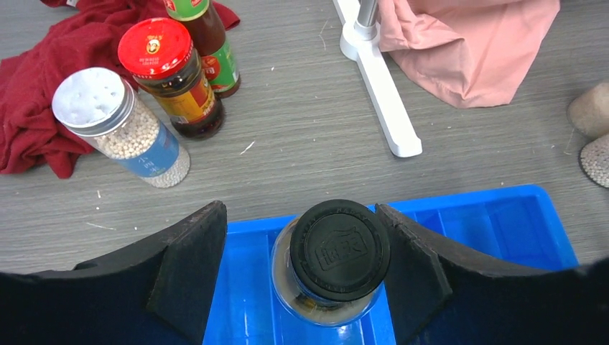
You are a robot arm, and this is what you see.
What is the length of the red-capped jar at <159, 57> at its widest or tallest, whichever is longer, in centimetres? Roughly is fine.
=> ~14 cm
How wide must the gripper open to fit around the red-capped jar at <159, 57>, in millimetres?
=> ~57 mm
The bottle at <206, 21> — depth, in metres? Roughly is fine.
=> ~0.31 m
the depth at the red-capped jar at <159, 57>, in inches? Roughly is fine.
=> ~11 in
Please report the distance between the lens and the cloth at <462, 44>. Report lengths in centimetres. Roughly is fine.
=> ~35 cm
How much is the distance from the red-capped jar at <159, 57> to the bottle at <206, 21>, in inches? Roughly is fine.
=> ~3 in
